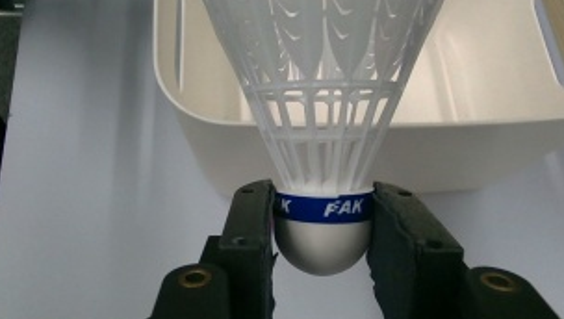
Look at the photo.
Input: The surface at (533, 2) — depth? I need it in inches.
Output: About 11.9 inches.
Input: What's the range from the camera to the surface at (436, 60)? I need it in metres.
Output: 0.380 metres.
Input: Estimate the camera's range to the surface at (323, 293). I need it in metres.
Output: Roughly 0.298 metres from the viewpoint.
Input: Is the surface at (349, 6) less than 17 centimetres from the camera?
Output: Yes
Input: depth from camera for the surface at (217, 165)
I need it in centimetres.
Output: 24.3 centimetres from the camera.
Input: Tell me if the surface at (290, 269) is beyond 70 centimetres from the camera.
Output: No
